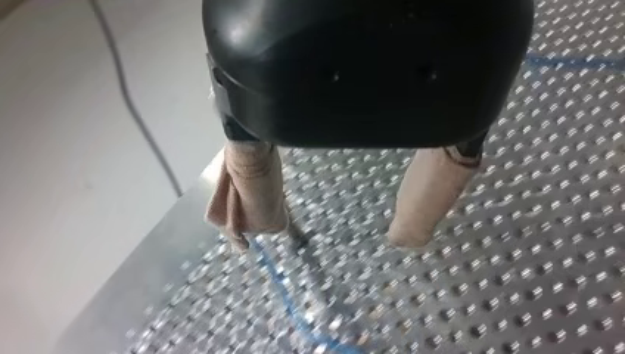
Comparing how far the point at (494, 193) and the point at (526, 67) are from the camera, the nearer is the point at (494, 193).
The Euclidean distance from the point at (494, 193) to the point at (526, 67) measures 14.4 cm.
Of the point at (128, 130) and the point at (201, 272), the one farther from the camera is the point at (128, 130).
A string stretched from the point at (128, 130) to the point at (420, 303) would measure 33.1 cm.
